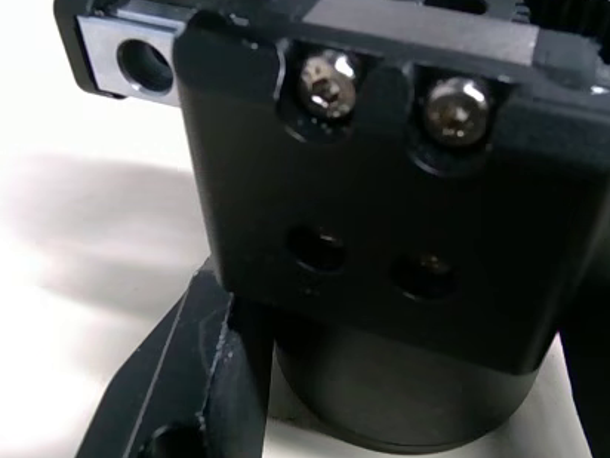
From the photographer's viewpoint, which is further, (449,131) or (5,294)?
(5,294)

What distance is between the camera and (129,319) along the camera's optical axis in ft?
0.339

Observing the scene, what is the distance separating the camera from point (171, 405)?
0.199ft

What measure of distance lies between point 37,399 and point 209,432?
4.7cm

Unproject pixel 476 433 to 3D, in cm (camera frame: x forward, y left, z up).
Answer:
(8.8, -2.6, -3.1)

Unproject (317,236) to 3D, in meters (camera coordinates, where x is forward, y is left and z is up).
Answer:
(0.061, -0.001, -0.001)

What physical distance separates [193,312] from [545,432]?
61 mm

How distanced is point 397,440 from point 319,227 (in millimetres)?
43

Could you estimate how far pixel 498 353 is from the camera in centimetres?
5.9

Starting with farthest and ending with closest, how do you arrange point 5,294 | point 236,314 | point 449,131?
point 5,294, point 236,314, point 449,131

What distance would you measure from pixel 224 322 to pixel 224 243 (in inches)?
0.46

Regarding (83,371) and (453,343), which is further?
(83,371)

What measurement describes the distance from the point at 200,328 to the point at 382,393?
27 millimetres

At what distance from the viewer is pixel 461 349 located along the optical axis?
2.40 inches

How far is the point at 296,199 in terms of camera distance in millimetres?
57

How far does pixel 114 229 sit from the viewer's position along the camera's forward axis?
0.382 ft

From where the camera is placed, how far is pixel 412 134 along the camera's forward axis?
0.167 ft

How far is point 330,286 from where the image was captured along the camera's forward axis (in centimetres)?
6.1

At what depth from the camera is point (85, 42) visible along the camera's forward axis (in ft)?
0.220

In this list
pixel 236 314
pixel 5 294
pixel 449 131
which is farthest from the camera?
pixel 5 294

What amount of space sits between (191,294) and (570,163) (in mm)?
46

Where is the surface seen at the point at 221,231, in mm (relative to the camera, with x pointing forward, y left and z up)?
(61, 8, 0)

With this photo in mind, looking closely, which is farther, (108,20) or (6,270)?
(6,270)
